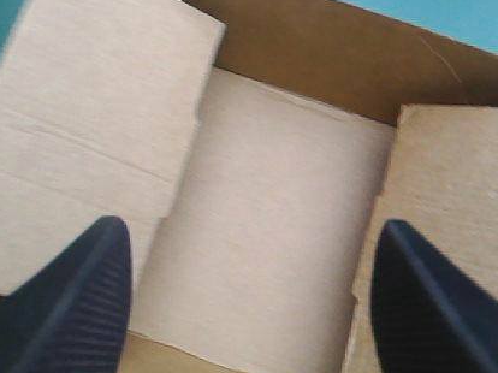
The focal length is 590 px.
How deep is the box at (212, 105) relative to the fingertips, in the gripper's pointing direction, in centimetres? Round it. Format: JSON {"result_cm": 28}
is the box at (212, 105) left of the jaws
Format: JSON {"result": true}
